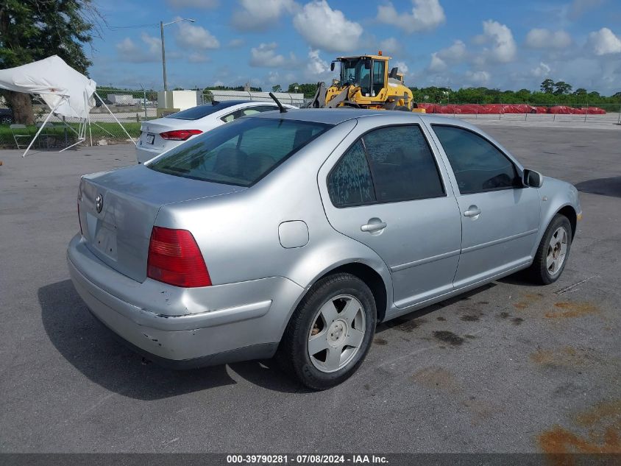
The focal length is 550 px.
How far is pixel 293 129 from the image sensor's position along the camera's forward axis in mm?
3664

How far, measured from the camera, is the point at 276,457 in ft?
8.95

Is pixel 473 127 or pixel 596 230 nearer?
pixel 473 127

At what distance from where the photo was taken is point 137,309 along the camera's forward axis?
2799mm

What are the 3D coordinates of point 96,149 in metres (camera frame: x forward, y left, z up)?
(18.14, 7.10, 2.79)

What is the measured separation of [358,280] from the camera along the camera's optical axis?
3.33 metres

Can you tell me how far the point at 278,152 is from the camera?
11.2 ft

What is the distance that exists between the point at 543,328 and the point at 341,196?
217cm

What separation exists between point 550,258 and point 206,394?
11.7 feet

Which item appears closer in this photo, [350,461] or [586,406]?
[350,461]

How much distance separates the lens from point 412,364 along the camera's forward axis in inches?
145

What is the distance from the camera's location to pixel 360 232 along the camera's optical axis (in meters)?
3.30

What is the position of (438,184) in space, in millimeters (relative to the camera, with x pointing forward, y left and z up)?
(3921, -922, 349)

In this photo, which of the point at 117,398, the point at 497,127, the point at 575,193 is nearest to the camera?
the point at 117,398

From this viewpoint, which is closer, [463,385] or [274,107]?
[463,385]

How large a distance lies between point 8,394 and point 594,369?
12.2ft

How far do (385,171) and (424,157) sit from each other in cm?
47

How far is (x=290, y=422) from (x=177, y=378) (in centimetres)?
86

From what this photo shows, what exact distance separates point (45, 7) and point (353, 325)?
23.1 meters

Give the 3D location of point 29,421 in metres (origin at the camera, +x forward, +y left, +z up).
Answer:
(2.96, 1.53, -1.02)

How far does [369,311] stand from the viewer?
3.46 meters

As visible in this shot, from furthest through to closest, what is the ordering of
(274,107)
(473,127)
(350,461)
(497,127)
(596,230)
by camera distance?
(497,127) → (274,107) → (596,230) → (473,127) → (350,461)

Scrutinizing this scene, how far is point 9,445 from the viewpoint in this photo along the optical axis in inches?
109
